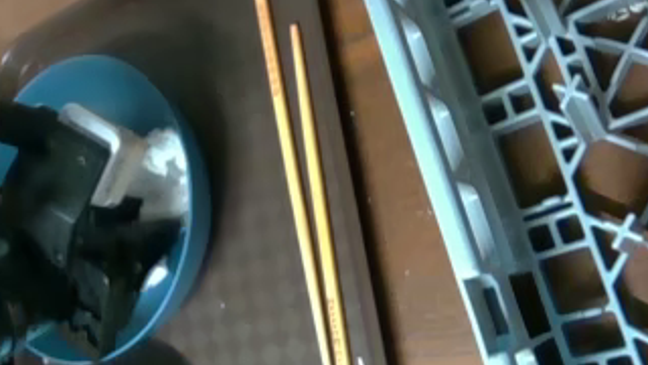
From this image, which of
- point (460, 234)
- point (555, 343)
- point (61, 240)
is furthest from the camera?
point (61, 240)

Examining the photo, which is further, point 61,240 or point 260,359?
point 260,359

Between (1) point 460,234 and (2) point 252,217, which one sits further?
(2) point 252,217

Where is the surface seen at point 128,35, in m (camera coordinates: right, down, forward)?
(-0.142, -0.105, 0.472)

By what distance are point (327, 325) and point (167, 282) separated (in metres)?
0.11

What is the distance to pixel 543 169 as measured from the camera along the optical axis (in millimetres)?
328

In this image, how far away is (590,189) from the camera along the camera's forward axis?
320 mm

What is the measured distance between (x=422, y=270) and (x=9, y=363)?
340mm

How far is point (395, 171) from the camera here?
0.37 m

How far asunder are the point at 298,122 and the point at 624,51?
0.18 m

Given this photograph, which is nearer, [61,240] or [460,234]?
[460,234]

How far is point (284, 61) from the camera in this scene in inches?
16.10

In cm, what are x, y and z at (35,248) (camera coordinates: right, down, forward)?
(-15.0, 3.4, 32.9)

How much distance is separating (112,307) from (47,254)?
0.04 m

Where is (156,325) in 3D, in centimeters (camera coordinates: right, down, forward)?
(-10.6, 9.0, 40.3)

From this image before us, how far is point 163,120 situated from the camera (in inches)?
16.66

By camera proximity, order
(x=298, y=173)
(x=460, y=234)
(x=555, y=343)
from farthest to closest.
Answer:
(x=298, y=173) > (x=555, y=343) > (x=460, y=234)

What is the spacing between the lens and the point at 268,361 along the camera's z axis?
15.43 inches

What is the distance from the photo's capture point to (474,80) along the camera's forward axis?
35.0 centimetres

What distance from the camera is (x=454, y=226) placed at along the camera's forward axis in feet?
0.83

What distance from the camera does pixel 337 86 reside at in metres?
0.39

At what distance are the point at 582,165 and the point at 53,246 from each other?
264 mm

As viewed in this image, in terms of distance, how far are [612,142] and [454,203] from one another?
105mm
